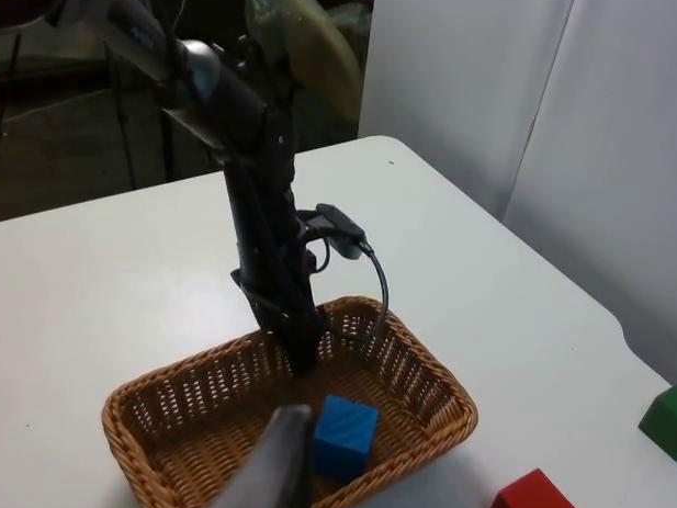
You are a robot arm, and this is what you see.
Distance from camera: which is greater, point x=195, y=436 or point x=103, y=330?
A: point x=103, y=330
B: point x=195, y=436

A: point x=103, y=330

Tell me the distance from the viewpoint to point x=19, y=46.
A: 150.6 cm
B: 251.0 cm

B: 251.0 cm

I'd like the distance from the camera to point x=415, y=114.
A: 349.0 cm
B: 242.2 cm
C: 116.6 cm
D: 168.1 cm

C: 116.6 cm

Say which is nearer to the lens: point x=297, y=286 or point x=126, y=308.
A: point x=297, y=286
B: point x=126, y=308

A: point x=297, y=286

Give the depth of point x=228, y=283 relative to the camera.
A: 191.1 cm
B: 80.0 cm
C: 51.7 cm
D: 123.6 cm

B: 80.0 cm

